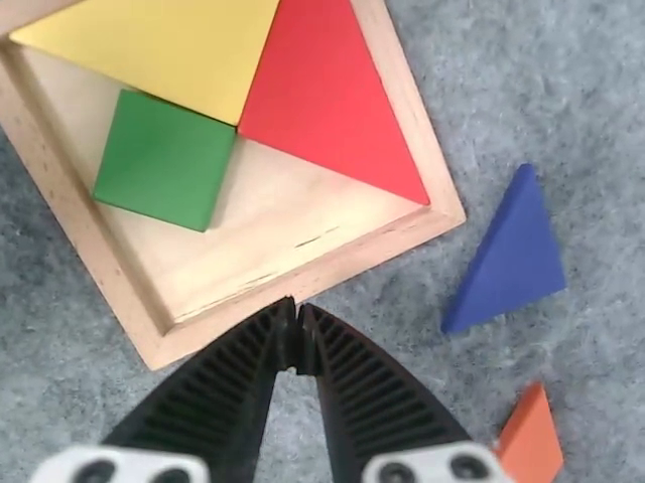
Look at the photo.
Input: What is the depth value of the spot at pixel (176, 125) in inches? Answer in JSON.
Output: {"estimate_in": 5.6}
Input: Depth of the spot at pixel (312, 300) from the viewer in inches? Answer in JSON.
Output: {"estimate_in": 6.6}
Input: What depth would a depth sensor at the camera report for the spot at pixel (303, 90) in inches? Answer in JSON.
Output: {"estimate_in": 5.7}
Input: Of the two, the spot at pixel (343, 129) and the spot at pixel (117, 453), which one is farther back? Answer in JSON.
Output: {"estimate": "spot at pixel (343, 129)"}
